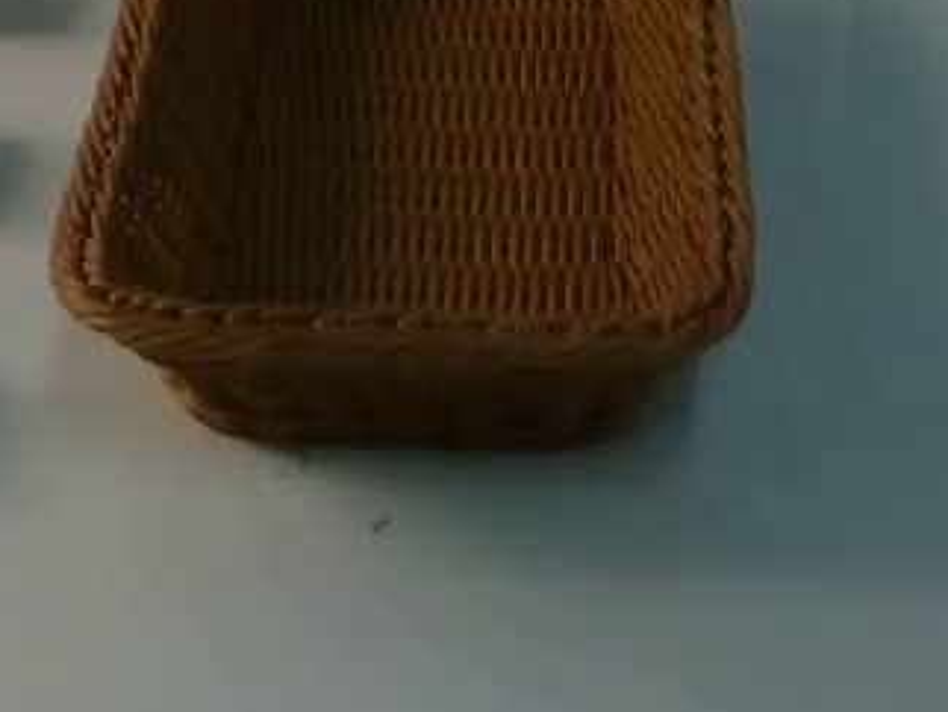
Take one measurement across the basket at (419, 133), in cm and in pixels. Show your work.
True size ≈ 19.7 cm
Opposite edges: (78, 144), (746, 144)
Size in pixels = 746 − 78 = 668 px
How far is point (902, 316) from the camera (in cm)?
58.2
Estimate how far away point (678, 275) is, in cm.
52.2
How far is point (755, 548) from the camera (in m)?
0.52
